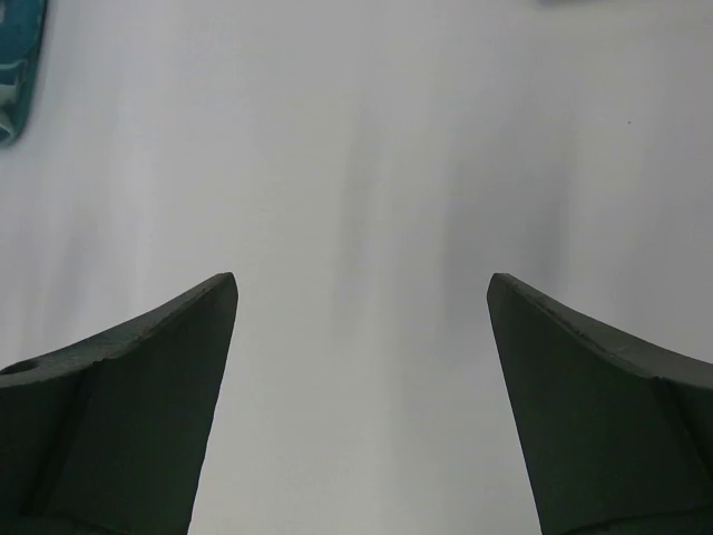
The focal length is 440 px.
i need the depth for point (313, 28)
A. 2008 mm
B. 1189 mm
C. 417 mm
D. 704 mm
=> C.
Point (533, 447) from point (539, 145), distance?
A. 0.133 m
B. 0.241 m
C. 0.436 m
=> B.
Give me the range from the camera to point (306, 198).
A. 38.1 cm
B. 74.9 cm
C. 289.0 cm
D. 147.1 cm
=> A.
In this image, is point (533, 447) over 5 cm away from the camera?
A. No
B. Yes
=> B.
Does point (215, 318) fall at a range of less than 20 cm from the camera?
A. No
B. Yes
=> B.
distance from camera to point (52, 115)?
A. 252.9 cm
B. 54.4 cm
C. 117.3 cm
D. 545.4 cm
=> B.
